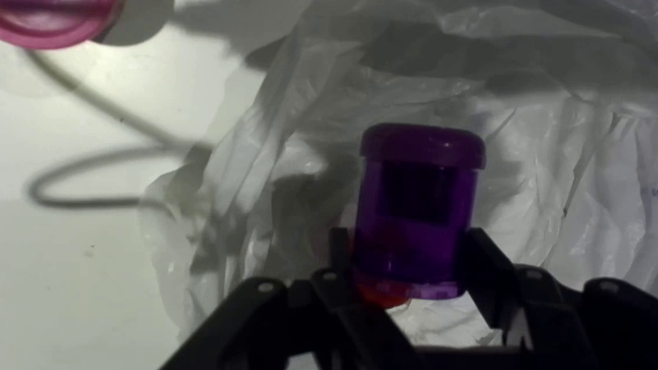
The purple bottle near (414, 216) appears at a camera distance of 14cm.
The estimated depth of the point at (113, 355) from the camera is 24cm.
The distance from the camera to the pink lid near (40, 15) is 14cm.
